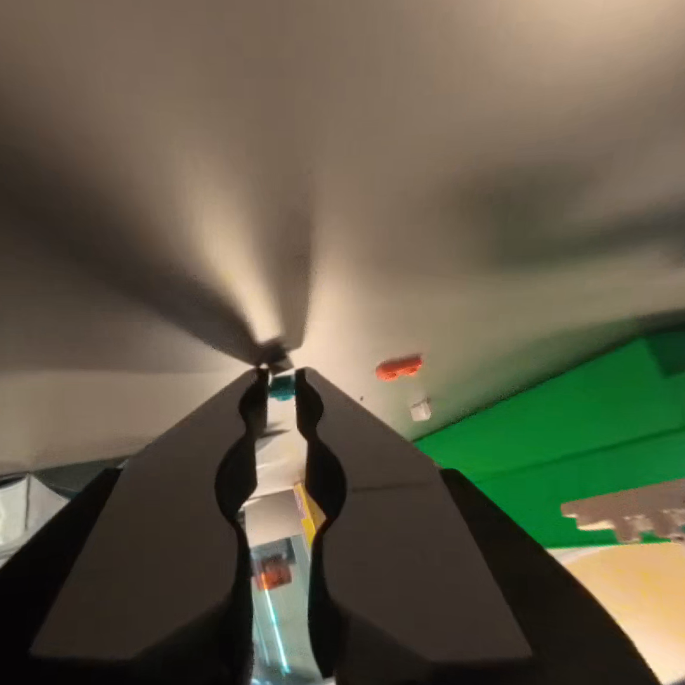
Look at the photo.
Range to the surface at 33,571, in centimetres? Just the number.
6.7
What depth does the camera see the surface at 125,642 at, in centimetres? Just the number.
5.8
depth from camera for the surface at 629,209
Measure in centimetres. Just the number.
13.3
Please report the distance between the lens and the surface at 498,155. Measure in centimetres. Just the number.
9.4
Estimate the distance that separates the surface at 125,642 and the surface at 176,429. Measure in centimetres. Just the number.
4.9
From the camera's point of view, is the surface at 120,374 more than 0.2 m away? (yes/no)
no
